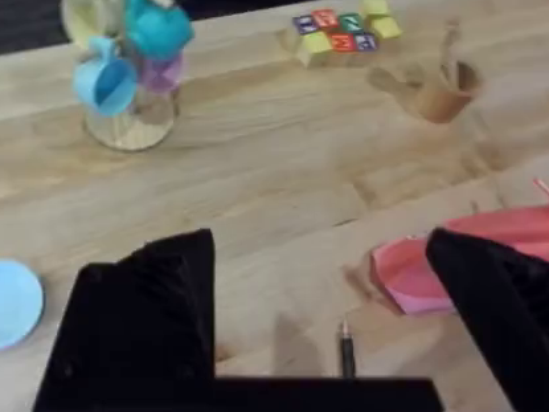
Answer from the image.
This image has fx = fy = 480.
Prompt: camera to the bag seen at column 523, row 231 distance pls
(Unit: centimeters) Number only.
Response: 51.1

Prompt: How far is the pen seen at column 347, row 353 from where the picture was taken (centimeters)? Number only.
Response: 48.7

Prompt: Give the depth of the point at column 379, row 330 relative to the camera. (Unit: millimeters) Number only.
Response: 513

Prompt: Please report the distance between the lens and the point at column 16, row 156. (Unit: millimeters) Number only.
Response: 486

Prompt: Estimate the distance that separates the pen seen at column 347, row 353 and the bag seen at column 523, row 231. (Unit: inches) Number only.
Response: 8.3

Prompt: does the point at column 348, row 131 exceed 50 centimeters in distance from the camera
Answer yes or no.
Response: Yes.

